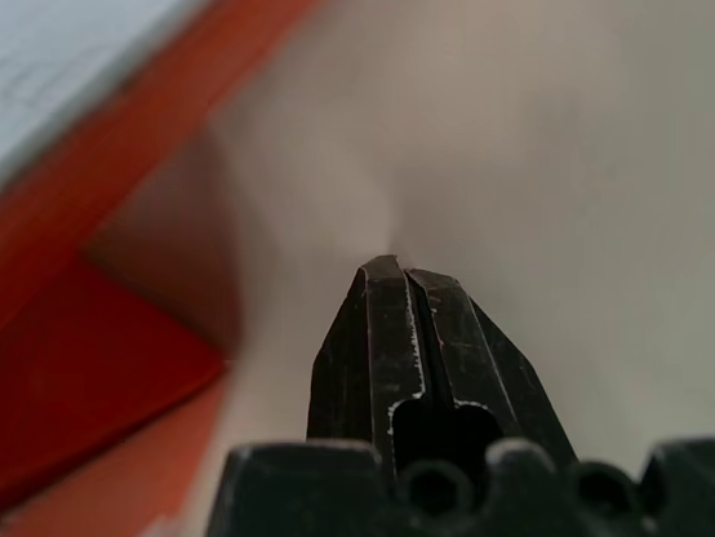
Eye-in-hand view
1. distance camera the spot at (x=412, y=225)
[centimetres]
10.8cm
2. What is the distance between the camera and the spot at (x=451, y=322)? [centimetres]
7.3cm
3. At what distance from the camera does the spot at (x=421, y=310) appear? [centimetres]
7.6cm
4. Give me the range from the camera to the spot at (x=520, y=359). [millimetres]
71mm
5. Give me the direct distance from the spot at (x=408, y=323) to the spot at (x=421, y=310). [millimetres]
6mm
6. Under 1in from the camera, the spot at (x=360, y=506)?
No
